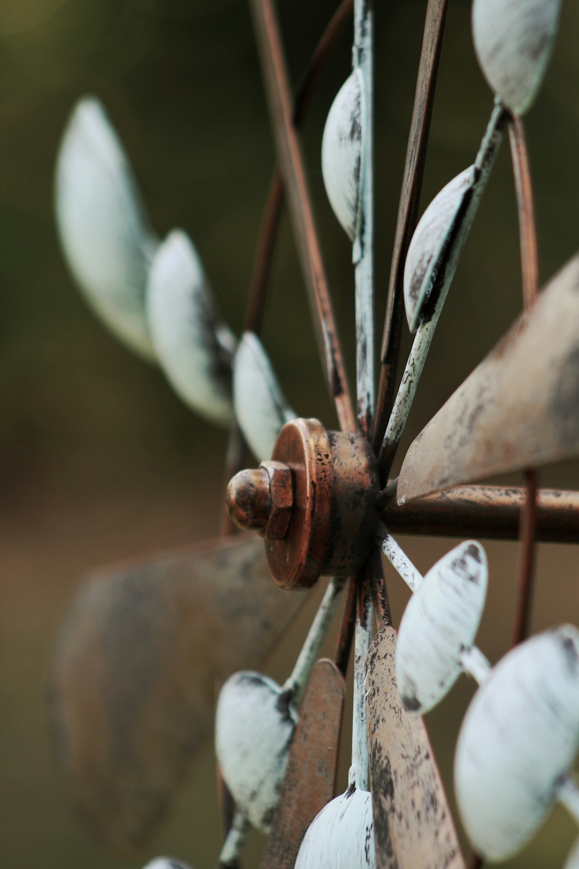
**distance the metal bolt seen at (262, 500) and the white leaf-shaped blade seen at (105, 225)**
Close to 6 inches.

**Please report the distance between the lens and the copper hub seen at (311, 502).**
Looks like 14 inches.

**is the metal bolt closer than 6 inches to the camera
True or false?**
false

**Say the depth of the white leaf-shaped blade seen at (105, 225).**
The depth is 19 inches.

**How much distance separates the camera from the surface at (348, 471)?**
Approximately 14 inches.

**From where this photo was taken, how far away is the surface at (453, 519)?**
The depth is 15 inches.

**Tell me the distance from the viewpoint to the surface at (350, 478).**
Depth: 14 inches.

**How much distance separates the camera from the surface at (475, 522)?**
Somewhere near 15 inches.

